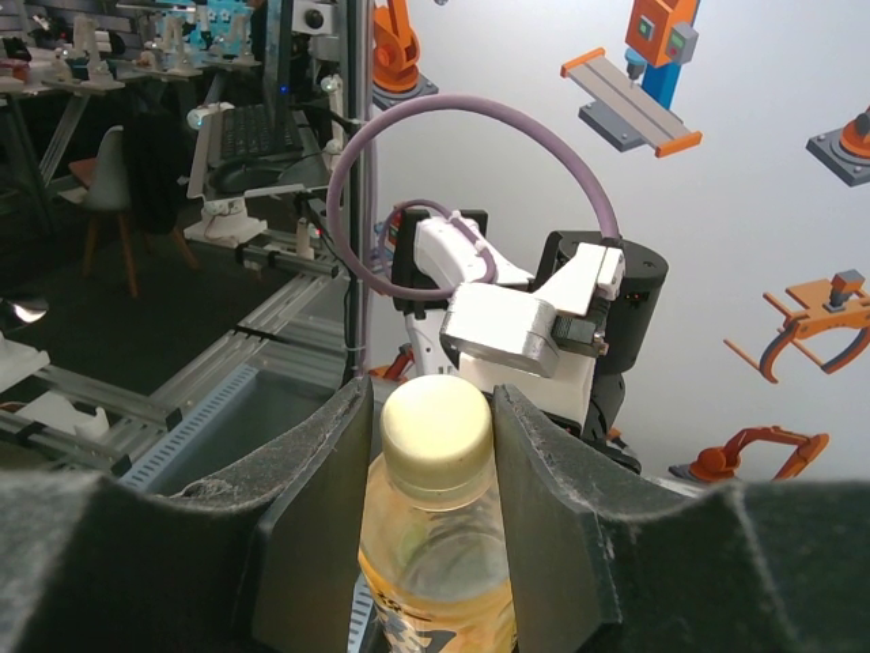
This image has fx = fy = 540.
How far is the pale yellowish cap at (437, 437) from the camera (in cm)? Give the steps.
Real size ≈ 3.3 cm
Opposite edges: (437, 374), (437, 502)
Apparent size = 502 - 374 = 128 px
Depth = focal length * real size / apparent size = 540 * 3.3 / 128 = 13.9 cm
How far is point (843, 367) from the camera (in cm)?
72.9
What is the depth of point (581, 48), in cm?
63.8
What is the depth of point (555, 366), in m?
0.210
